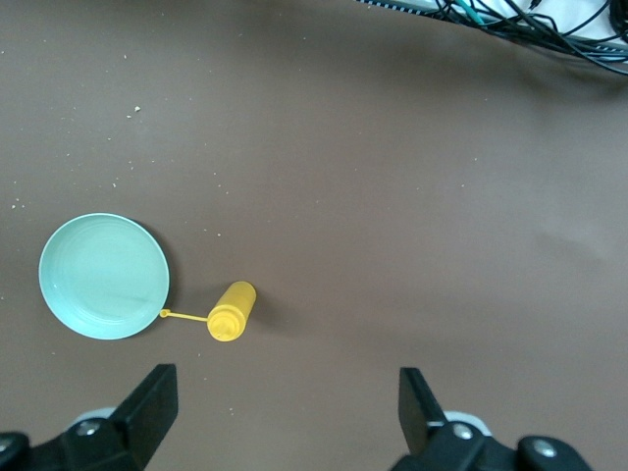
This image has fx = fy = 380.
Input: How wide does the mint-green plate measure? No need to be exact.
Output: 0.20 meters
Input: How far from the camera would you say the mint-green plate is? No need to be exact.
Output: 0.60 meters
